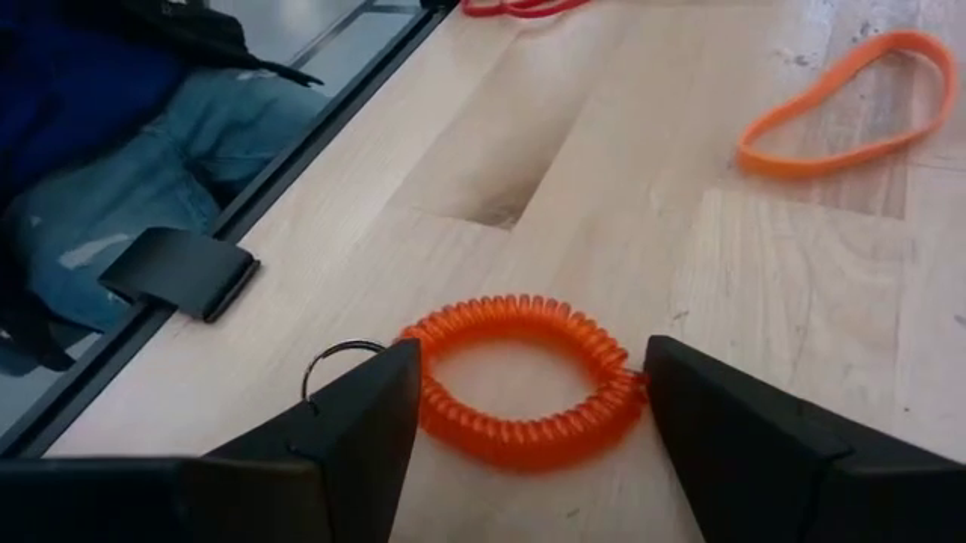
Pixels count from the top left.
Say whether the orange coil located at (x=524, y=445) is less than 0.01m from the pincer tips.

No.

